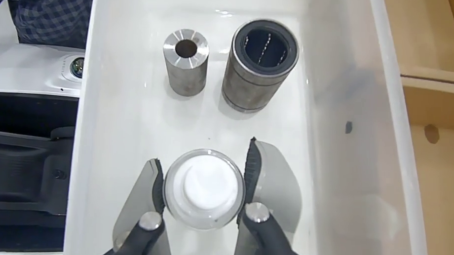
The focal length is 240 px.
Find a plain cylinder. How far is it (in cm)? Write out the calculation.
Pixel: (186, 48)
Edge pixels: (186, 29), (186, 96)
Size in the image = 96 - 29 = 67 px
Physical size ≈ 6.0 cm
Distance = focal length · physical size / size in the image = 240 · 6.0 / 67 = 21.5 cm
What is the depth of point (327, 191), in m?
0.214
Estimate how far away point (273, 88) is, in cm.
19.5
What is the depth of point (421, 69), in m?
0.183
